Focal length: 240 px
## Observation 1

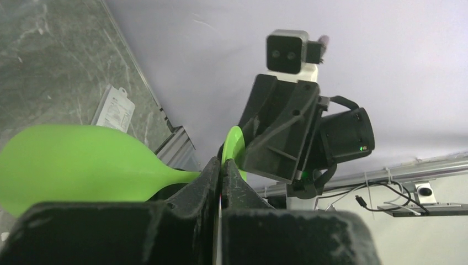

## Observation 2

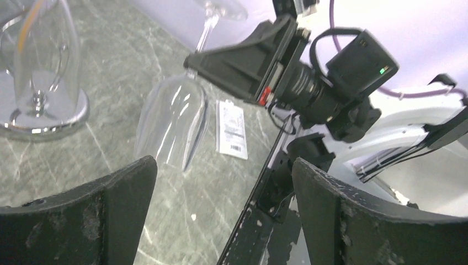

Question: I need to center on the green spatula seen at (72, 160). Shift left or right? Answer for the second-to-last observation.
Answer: left

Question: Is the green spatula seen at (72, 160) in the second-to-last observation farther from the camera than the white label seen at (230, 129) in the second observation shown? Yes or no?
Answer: no

